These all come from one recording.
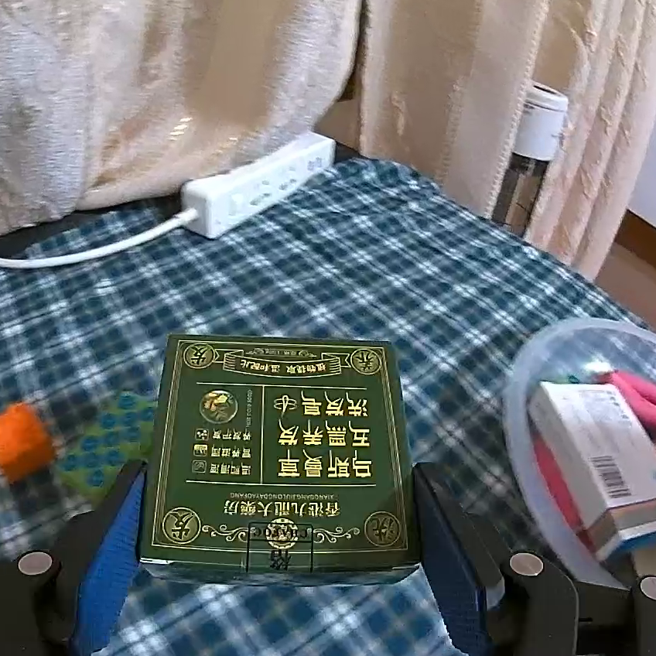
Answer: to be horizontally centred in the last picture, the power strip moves right.
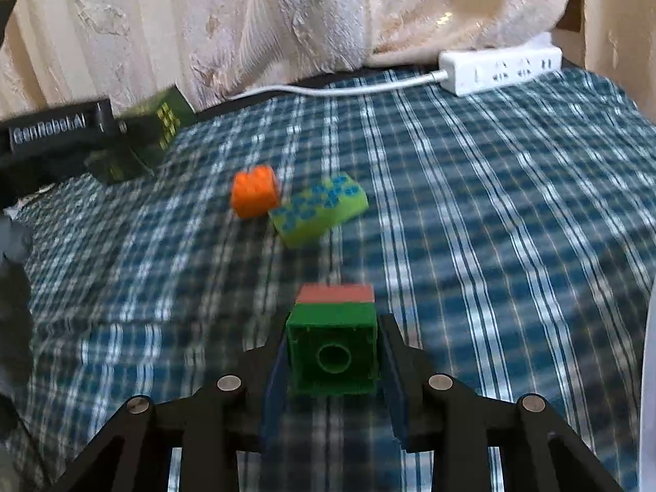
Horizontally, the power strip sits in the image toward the right.
